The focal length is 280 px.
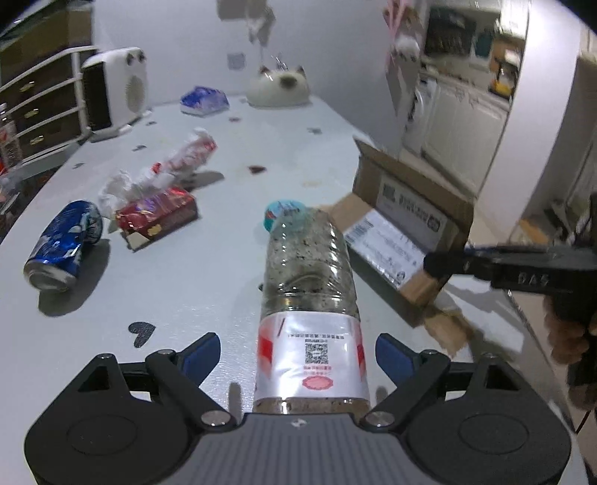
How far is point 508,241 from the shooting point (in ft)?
4.984

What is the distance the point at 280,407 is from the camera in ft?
0.327

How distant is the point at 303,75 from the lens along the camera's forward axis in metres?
0.633

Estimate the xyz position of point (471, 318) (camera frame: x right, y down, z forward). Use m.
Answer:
(0.162, 0.043, 0.222)

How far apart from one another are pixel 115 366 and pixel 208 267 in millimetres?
174

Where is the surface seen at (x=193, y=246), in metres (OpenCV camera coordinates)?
(-0.104, -0.026, 0.264)

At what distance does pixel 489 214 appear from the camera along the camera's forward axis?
167.2cm

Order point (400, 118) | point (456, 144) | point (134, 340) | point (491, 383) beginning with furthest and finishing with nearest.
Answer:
1. point (456, 144)
2. point (400, 118)
3. point (134, 340)
4. point (491, 383)

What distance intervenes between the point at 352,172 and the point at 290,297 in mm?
329

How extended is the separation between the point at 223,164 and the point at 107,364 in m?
0.377

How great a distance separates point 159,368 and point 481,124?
2.324 meters

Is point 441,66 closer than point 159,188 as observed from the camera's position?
No

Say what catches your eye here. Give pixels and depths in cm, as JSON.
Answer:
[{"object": "red packet", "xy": [156, 216], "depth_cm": 26.1}, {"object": "cat-shaped ornament", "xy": [277, 87], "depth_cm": 61.0}, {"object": "white heater", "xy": [113, 91], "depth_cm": 43.8}, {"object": "blue plastic bag", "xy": [203, 100], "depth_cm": 56.6}, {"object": "crushed blue can", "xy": [61, 244], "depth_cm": 18.5}, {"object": "white table", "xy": [224, 261], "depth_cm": 25.3}]

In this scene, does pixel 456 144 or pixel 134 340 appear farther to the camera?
pixel 456 144

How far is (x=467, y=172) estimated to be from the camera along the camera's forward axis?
181.6 cm

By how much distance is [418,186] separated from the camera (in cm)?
20.4

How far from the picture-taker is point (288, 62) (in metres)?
0.717

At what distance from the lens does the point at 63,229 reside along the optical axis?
0.195 m
